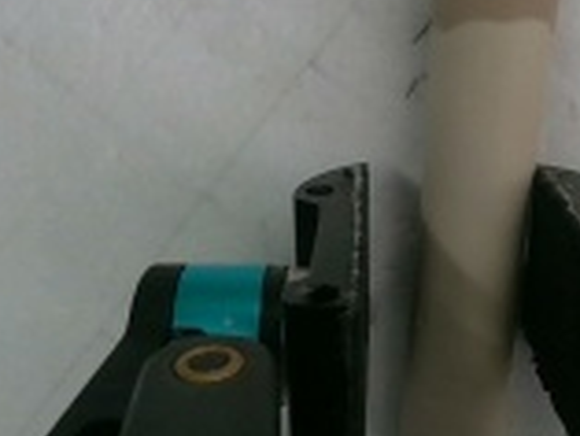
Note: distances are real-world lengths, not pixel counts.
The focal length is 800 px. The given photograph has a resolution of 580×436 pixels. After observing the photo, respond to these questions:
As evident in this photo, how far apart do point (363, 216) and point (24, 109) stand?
5.9 centimetres

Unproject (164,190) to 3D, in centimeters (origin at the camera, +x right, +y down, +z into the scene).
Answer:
(-1.7, -0.4, 11.4)

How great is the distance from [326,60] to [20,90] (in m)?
0.045

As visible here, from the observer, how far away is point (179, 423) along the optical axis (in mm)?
63

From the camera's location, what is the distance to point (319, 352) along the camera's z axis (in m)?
0.068

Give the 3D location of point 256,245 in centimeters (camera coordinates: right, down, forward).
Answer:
(-0.4, 0.4, 11.1)

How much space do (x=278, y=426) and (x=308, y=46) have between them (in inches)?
2.50

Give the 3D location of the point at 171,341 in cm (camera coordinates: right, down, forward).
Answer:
(-1.1, 1.2, 8.0)

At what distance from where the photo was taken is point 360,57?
0.110 metres

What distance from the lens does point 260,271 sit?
0.083 meters

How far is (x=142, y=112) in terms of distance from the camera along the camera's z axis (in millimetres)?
116

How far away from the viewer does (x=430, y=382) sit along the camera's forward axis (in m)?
0.090

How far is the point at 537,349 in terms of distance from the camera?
0.087 metres

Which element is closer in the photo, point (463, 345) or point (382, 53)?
point (463, 345)

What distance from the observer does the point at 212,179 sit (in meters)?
0.113

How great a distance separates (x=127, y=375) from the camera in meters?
0.077

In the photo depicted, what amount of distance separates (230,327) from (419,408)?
25 millimetres

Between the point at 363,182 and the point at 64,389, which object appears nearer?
the point at 363,182

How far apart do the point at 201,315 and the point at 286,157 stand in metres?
0.036

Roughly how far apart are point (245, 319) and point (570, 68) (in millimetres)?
56

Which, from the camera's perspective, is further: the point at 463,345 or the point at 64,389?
the point at 64,389
